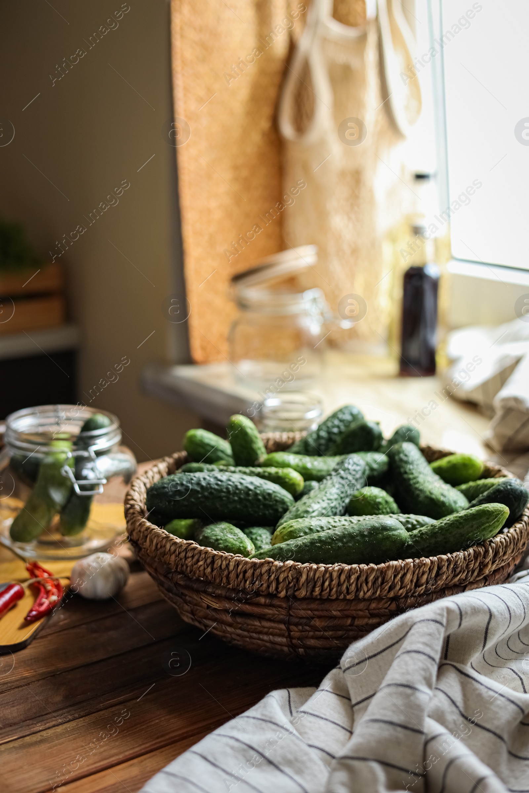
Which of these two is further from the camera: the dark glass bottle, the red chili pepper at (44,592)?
the dark glass bottle
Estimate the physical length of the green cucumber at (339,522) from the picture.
about 0.106 m
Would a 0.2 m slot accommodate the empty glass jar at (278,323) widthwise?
yes
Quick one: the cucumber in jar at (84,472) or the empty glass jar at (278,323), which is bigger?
the empty glass jar
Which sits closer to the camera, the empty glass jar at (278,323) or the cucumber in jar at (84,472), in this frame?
the cucumber in jar
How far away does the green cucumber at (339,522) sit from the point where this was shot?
about 0.727 m
